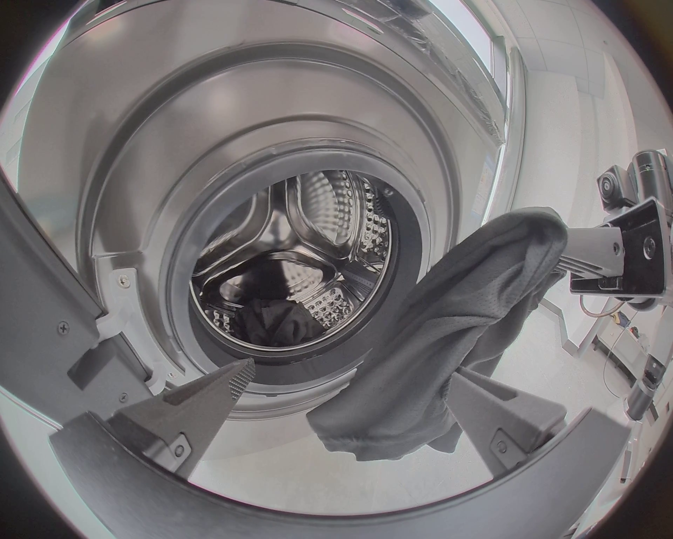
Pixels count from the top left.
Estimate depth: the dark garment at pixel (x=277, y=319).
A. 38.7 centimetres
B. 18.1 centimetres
A.
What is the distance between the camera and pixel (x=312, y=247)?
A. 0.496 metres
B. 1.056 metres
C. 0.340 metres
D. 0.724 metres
A.
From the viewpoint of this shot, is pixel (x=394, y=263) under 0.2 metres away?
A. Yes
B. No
B.
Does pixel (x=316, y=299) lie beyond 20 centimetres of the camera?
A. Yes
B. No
A.
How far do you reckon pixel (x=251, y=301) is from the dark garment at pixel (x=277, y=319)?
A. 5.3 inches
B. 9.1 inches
A.
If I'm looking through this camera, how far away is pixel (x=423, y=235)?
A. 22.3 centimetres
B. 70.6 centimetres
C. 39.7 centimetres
A.
